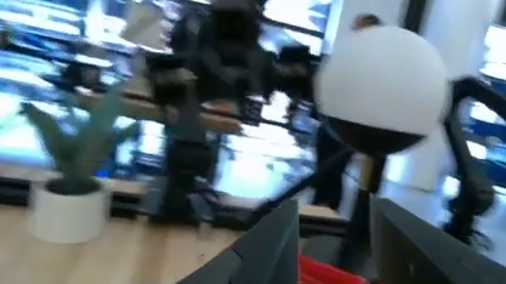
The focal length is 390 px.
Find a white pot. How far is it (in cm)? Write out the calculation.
Location: (67, 217)
Endpoints: (28, 211), (108, 213)
Apparent size = √((108 − 28)² + (213 − 211)²) = 80 px
Real size ≈ 11.2 cm
Depth = focal length × real size ÷ apparent size = 390 × 11.2 ÷ 80 = 54.6 cm
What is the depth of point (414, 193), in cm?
410.8
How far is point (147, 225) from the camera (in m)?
0.683
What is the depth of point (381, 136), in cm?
57.6
